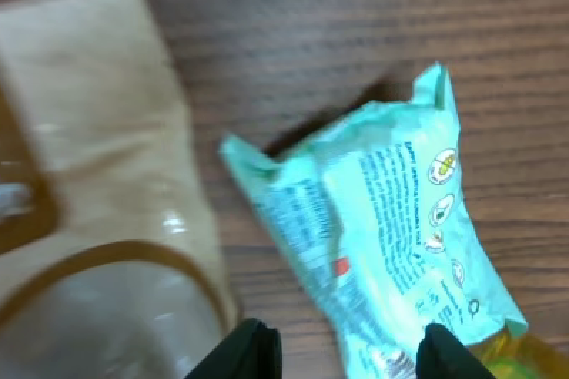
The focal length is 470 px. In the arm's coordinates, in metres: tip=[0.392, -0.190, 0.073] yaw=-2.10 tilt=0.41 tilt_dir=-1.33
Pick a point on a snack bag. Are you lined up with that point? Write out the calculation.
Snack bag: at (358, 198)
Spot straight below the gripper: (284, 248)
Offset right in the picture ≈ 0.023 m
Offset up in the picture ≈ 0.019 m
Picture right, in the arm's axes = (cos(yaw), sin(yaw)) = (cos(-2.10), sin(-2.10)) = (-0.505, -0.863)
Picture up, in the arm's axes = (-sin(yaw), cos(yaw)) = (0.863, -0.505)
Move = offset right × picture right + offset up × picture up = 0.023 × (-0.505, -0.863) + 0.019 × (0.863, -0.505) = (0.005, -0.029) m
New position = tip + move = (0.392, -0.190) + (0.005, -0.029) = (0.397, -0.219) m
Length of the move = √(0.005² + (-0.029)²) = 0.029 m
Lined up (within 0.02 m)? 0.029 ≥ 0.02, so no
